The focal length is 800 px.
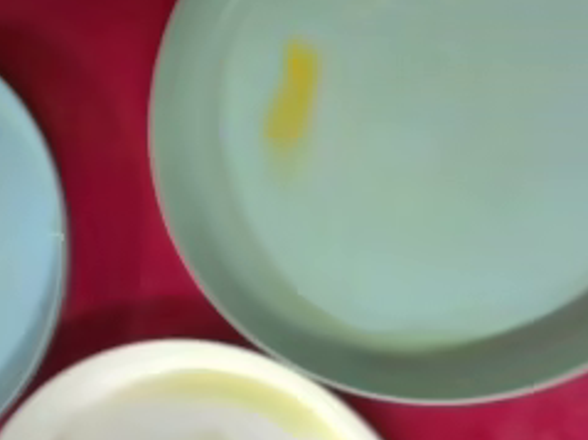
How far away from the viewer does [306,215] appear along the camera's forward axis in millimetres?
302

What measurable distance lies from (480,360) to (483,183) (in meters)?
0.060

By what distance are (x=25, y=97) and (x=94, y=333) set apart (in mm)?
108

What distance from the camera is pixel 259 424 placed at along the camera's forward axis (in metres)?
0.299

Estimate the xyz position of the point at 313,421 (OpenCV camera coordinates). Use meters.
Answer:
(0.006, 0.072, 0.289)

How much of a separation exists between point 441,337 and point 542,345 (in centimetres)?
3.2

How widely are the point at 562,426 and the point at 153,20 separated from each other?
0.213 meters

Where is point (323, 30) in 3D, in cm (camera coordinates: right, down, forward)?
(0.9, -6.8, 29.8)

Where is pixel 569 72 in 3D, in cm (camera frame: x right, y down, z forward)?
(8.6, -4.7, 28.0)

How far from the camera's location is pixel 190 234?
29.5cm

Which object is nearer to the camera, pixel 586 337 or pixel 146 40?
pixel 586 337

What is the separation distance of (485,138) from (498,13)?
0.041m

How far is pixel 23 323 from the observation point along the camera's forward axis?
32.8 cm

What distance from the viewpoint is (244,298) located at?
0.966ft

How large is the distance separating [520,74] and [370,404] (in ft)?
0.405

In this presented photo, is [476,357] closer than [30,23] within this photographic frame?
Yes

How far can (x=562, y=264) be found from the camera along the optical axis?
0.281 m

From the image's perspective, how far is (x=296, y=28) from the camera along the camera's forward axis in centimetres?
29.9

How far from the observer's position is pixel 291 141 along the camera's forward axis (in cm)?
30.2

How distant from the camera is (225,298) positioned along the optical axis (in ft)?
0.954
